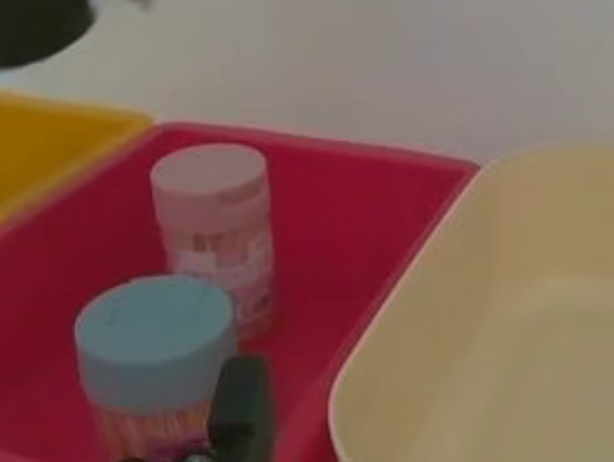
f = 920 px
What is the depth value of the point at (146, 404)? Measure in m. ~0.294 m.
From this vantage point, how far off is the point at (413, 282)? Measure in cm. ~33.7 cm.
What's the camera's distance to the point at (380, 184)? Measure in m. ~0.450 m.
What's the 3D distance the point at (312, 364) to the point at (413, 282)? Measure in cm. ~9.9 cm.
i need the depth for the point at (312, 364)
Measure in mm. ~420 mm.
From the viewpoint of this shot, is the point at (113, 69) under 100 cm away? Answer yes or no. Yes.
